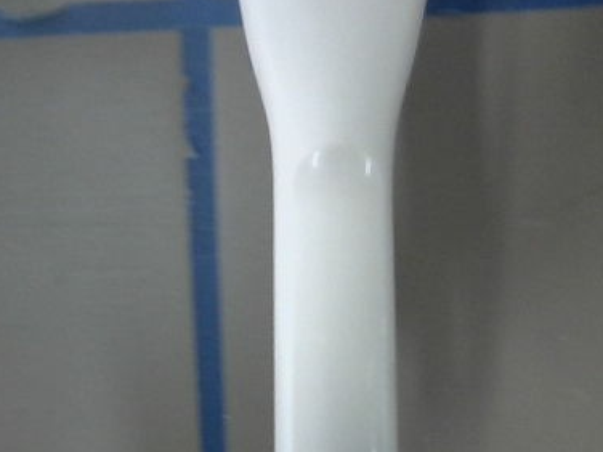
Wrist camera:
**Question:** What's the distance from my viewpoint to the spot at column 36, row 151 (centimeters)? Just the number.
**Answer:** 25.7

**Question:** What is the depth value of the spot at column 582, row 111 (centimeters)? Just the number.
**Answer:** 24.8

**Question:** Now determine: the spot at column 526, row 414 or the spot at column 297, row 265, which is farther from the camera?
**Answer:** spot at column 526, row 414

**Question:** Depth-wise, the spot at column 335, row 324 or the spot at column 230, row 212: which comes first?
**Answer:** spot at column 335, row 324

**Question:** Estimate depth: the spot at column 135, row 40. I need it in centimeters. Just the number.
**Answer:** 24.8

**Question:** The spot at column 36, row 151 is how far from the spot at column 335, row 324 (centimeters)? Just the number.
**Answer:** 15.7

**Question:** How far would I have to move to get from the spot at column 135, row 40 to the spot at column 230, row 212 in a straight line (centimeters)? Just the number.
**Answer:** 6.5

